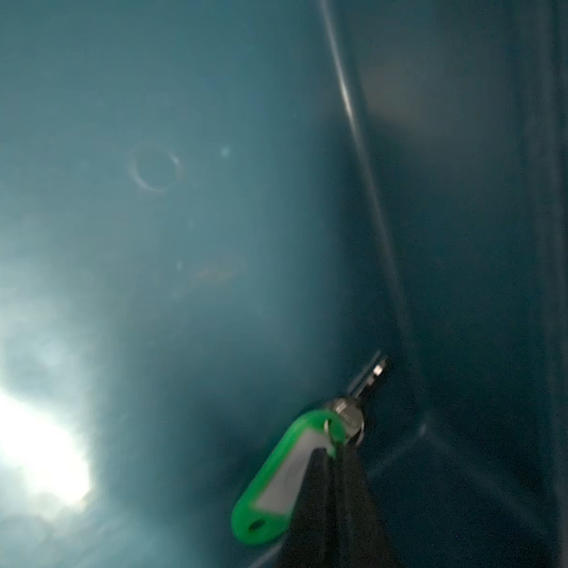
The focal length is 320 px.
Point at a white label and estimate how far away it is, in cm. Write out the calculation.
Location: (278, 498)
Edge pixels: (269, 512), (323, 432)
Size in the image = √((323 − 269)² + (512 − 432)²) = 97 px
Real size ≈ 3.1 cm
Depth = focal length × real size / size in the image = 320 × 3.1 / 97 = 10.2 cm
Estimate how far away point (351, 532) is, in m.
0.06
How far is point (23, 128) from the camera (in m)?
0.07
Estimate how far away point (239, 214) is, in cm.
8.7
